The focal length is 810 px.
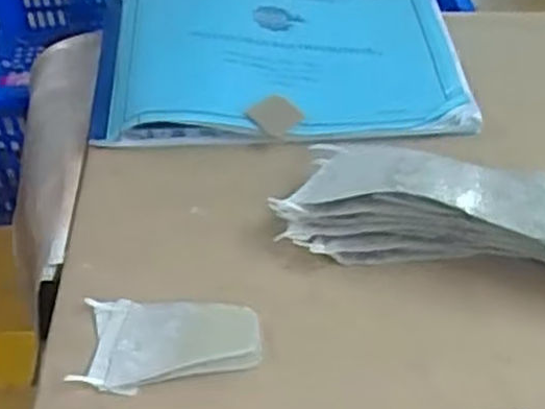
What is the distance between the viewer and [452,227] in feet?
1.627

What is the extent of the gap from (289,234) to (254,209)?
3.3 cm

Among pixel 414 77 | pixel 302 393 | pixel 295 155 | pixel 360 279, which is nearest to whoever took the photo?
pixel 302 393

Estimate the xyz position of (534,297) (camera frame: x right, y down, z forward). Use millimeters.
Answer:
(157, 56, 488)

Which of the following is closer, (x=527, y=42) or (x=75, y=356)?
(x=75, y=356)

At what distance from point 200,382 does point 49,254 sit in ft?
0.470

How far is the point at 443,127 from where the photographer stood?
58.7 cm

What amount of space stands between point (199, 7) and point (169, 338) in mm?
298

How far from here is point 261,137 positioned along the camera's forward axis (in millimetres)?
586

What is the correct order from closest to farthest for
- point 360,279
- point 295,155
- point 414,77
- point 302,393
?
point 302,393 → point 360,279 → point 295,155 → point 414,77

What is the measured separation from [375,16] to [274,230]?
0.243 metres

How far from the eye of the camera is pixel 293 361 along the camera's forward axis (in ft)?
1.533

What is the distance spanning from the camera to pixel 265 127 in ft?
1.911

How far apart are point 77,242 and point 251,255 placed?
4.53 inches

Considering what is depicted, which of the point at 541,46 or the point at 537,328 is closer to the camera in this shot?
the point at 537,328

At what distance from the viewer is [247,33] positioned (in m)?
0.650

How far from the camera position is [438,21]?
26.25 inches

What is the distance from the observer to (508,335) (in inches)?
18.57

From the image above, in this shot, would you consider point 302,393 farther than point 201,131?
No

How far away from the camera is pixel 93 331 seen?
482 millimetres

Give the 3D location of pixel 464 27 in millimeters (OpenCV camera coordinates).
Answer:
(161, -148, 673)

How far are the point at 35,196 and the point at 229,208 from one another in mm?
144

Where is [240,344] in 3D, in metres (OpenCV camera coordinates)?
(-0.019, 0.080, 0.465)
